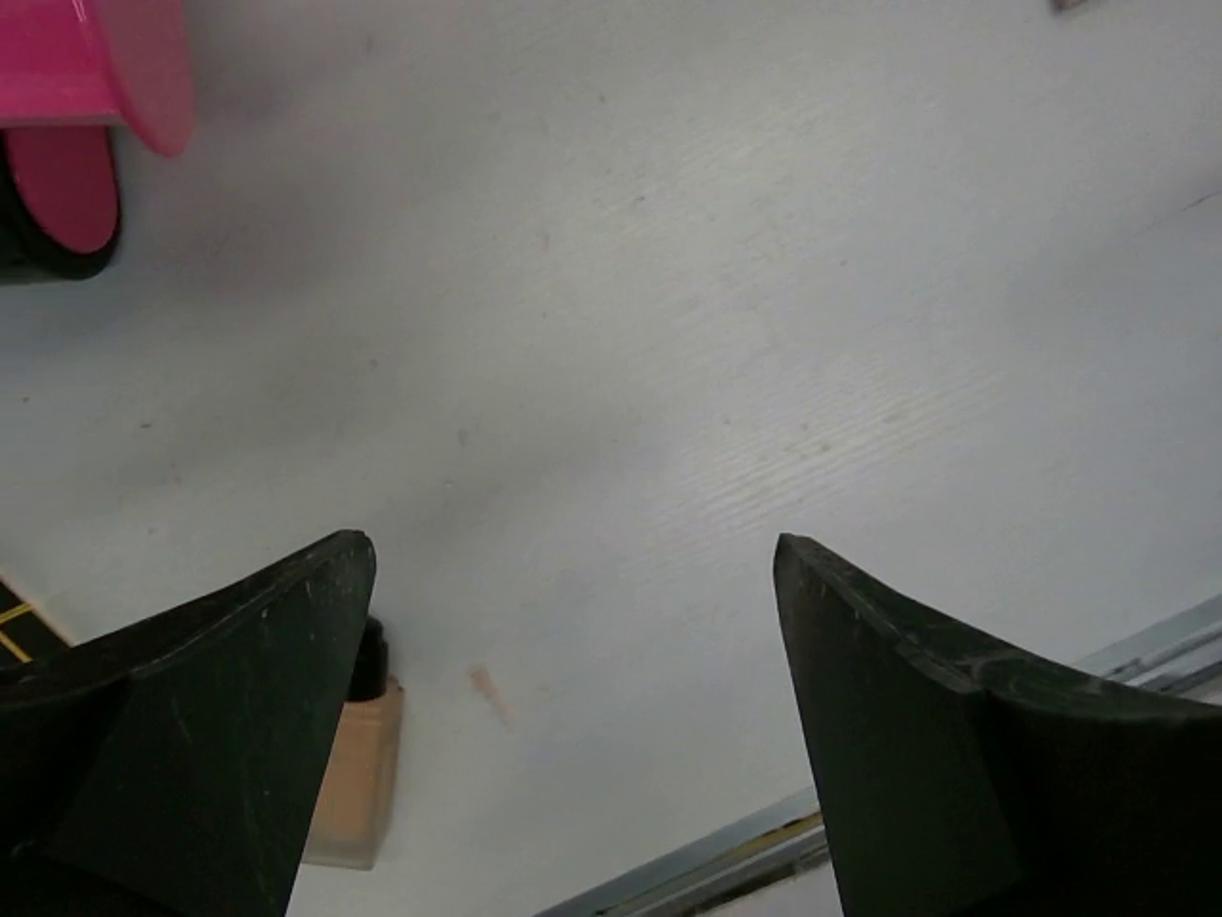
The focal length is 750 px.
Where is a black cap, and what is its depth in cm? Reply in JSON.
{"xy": [371, 669], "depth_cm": 29.7}
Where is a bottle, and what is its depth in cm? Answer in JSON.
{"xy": [350, 822], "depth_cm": 29.7}
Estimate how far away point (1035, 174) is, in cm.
28.3
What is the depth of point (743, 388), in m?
0.295
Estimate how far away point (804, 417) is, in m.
0.298
